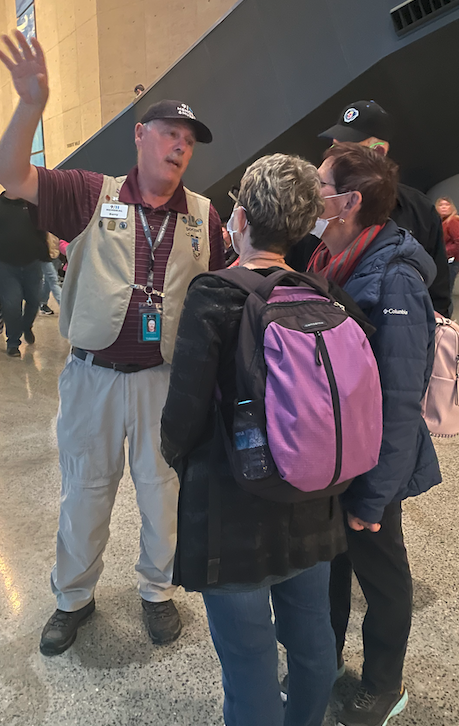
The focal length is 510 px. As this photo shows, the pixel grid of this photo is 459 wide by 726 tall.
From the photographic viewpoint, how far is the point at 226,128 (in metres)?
7.53

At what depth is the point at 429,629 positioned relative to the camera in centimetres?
193

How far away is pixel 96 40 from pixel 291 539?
1239 cm

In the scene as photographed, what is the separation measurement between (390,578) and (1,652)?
1387mm

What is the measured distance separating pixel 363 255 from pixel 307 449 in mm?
594

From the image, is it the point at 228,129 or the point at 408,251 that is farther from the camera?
the point at 228,129

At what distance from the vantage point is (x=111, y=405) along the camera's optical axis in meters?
1.77

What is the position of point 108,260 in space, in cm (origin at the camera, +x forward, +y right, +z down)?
(168, -39, -33)

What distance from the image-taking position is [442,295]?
1928 mm

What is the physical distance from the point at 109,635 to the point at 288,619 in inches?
39.5

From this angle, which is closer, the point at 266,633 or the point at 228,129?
the point at 266,633

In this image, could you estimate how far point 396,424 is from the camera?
1.21 meters

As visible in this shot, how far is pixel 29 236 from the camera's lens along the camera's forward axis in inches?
205

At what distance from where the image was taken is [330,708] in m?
1.62

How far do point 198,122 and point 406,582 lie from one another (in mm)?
1590

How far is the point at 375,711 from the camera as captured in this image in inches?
59.9

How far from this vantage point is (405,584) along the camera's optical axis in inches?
56.8

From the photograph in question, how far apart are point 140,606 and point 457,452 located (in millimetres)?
2349

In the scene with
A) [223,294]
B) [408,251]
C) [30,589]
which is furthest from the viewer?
[30,589]

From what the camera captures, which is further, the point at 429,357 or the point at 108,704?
the point at 108,704

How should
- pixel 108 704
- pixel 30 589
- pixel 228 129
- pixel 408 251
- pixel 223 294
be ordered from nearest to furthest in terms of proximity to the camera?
pixel 223 294 → pixel 408 251 → pixel 108 704 → pixel 30 589 → pixel 228 129

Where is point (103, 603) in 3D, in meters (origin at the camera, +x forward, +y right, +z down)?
(2.07, -0.51, 0.97)

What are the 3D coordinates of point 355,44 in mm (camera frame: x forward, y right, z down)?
(5958, 1453, -3671)
